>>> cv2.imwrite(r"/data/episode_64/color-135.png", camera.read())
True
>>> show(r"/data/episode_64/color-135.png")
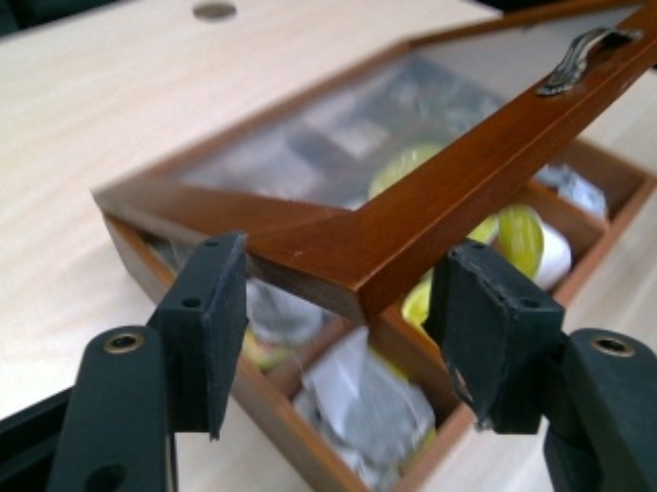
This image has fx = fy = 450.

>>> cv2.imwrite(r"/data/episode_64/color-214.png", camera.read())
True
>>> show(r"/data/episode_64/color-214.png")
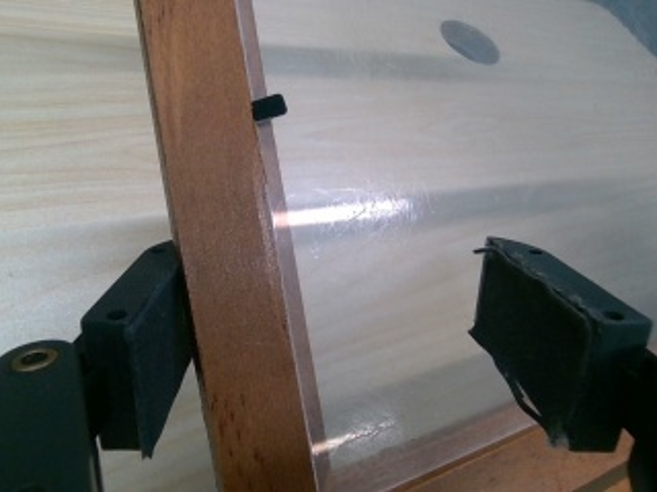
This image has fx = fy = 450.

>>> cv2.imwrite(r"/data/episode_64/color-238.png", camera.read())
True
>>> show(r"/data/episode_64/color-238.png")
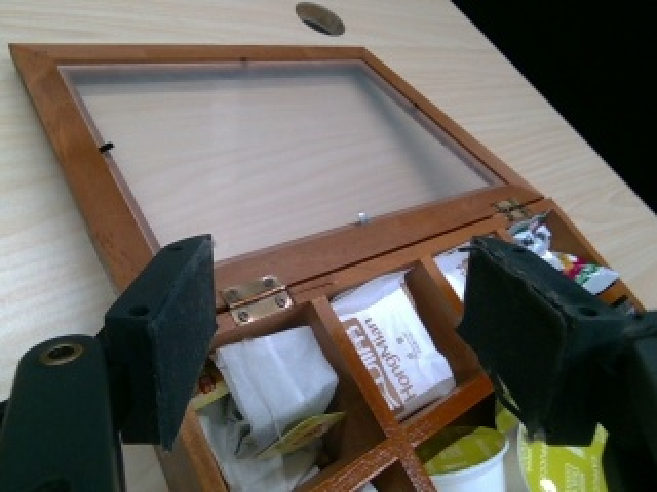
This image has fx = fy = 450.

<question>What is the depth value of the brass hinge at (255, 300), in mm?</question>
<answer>163 millimetres</answer>
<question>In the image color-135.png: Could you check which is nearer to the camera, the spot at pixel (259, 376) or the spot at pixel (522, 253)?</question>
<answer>the spot at pixel (259, 376)</answer>
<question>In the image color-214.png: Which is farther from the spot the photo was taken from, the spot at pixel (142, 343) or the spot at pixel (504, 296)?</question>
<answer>the spot at pixel (504, 296)</answer>
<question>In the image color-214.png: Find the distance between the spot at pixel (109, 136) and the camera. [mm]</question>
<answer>178 millimetres</answer>
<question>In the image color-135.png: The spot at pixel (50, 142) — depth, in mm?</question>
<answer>333 millimetres</answer>
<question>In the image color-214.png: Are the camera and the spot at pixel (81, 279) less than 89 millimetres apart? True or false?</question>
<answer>false</answer>
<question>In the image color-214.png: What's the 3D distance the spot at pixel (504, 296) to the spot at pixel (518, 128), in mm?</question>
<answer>236 millimetres</answer>
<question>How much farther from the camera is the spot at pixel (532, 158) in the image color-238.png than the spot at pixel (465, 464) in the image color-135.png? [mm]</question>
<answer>214 millimetres</answer>
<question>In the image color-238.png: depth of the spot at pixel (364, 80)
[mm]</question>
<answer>371 millimetres</answer>
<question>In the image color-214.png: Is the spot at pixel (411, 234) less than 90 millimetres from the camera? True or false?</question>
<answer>false</answer>
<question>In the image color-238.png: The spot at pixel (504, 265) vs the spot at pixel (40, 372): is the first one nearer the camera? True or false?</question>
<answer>false</answer>
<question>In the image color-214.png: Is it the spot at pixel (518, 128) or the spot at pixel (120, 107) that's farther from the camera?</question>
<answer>the spot at pixel (518, 128)</answer>
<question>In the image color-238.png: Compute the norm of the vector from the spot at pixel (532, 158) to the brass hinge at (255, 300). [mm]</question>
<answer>355 millimetres</answer>
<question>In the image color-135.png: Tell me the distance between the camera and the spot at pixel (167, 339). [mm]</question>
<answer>72 millimetres</answer>
